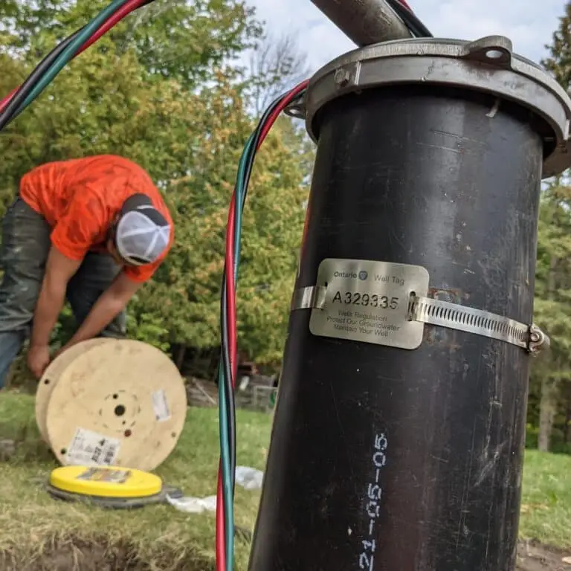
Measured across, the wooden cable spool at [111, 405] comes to 0.50 meters.
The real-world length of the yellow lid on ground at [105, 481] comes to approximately 0.32 meters.
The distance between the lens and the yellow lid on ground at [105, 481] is 2.63 meters.
